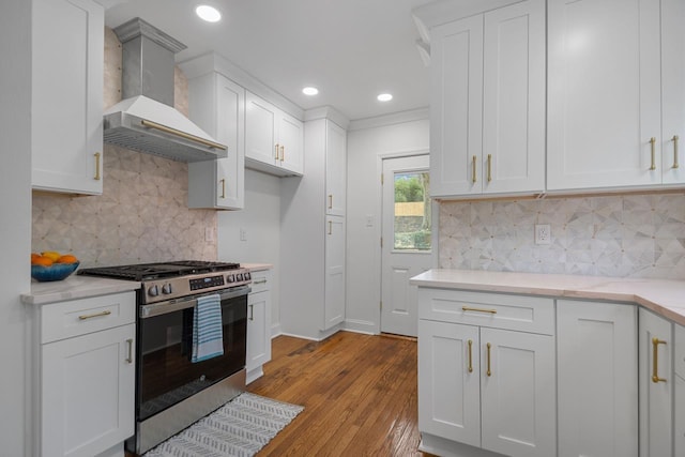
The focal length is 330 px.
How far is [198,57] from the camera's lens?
252cm

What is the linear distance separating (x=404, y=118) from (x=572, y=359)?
9.53 feet

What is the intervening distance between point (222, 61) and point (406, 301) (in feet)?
9.54

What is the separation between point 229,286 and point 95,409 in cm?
90

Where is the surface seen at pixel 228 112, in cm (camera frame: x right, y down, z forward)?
(-92, -93, 266)

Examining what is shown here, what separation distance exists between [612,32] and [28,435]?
129 inches

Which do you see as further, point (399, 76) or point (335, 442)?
point (399, 76)

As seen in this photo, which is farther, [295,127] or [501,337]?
[295,127]

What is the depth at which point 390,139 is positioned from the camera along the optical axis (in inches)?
149

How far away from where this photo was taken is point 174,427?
189cm

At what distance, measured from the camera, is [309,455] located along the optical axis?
1.73 m

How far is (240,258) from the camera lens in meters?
3.21

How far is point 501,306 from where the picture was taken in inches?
62.5

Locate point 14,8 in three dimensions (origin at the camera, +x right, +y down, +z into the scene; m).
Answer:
(-1.43, -0.96, 1.44)

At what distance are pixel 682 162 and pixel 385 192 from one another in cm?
254

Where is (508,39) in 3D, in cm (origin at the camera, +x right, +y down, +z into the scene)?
(92, -104, 182)

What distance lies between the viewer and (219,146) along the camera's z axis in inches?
90.6

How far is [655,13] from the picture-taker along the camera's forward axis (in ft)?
5.17

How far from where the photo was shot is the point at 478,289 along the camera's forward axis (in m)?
1.62

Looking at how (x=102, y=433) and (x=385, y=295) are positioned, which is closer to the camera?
(x=102, y=433)

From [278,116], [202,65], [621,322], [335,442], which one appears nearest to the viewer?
[621,322]

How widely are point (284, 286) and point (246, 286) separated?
1.38 metres

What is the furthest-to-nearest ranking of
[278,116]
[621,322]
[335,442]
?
[278,116]
[335,442]
[621,322]
